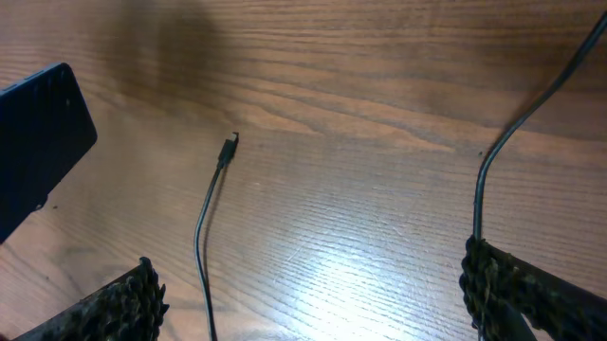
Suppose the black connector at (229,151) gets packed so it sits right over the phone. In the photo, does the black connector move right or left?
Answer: Left.
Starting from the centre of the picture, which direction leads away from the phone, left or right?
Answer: Right.
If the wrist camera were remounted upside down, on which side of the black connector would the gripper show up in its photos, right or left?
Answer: Left.
